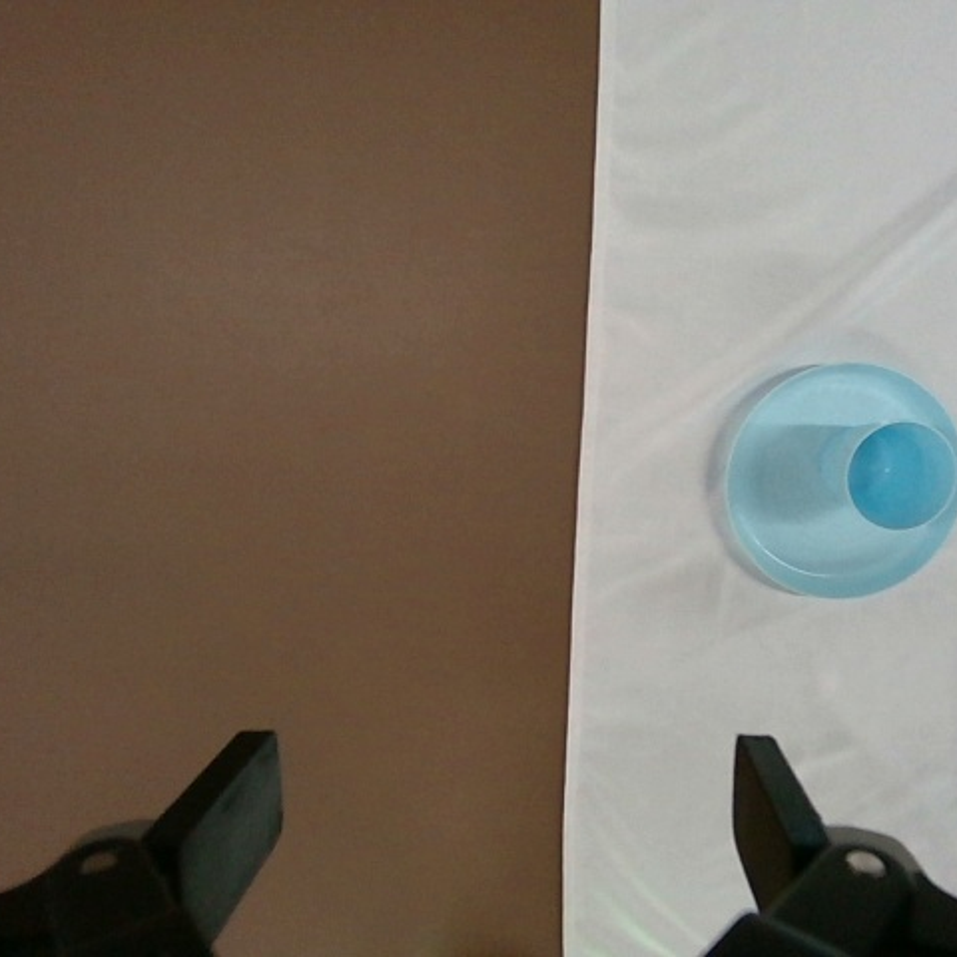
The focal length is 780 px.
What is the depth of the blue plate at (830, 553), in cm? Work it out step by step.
Actual span ≈ 18.3 cm
Edge pixels: (845, 365), (845, 597)
Span in the image = 597 − 365 = 232 px
Distance = focal length × actual span / span in the image = 780 × 18.3 / 232 = 61.5 cm
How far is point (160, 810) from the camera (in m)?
0.66
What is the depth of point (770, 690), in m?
0.64
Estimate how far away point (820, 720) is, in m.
0.64
